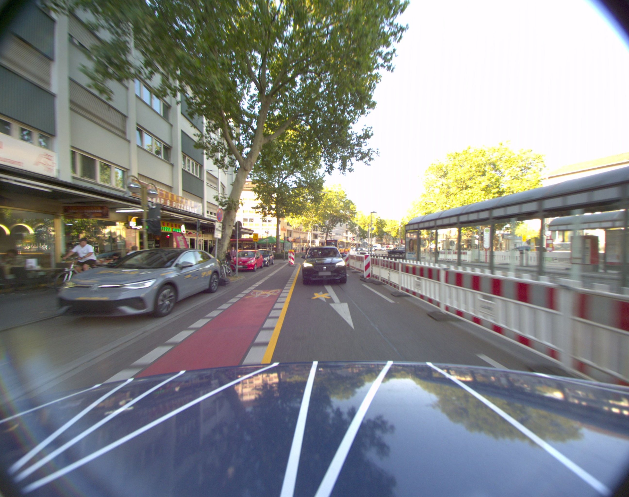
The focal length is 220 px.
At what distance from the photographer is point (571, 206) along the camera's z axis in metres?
4.69

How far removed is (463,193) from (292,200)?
35.3 metres

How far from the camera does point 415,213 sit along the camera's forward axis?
69827 millimetres

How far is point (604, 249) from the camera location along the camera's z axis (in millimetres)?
11471

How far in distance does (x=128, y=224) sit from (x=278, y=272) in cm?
871

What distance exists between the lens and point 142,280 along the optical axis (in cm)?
480

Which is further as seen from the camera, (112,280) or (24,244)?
(24,244)

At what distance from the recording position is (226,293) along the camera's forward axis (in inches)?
338

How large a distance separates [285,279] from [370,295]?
5506mm

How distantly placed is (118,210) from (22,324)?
23.8ft

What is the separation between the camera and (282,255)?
29.2 meters

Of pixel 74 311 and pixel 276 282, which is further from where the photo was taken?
pixel 276 282

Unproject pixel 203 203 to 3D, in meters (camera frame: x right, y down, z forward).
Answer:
(-9.71, -4.09, 19.04)

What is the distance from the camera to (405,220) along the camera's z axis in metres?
78.4

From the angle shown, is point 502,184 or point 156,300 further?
point 502,184

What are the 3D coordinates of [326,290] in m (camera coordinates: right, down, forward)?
(0.41, 1.54, 8.56)

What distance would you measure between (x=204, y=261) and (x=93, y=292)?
10.9 ft

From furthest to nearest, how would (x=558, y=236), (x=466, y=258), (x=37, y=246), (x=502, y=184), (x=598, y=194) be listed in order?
(x=502, y=184) → (x=558, y=236) → (x=466, y=258) → (x=37, y=246) → (x=598, y=194)

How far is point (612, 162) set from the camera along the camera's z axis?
28.9 meters

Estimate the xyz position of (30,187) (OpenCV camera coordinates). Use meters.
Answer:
(-7.88, -1.75, 6.10)

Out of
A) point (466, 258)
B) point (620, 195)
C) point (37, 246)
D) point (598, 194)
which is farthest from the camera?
point (466, 258)

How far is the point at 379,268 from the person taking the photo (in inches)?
353

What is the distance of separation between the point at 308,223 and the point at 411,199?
44709 mm
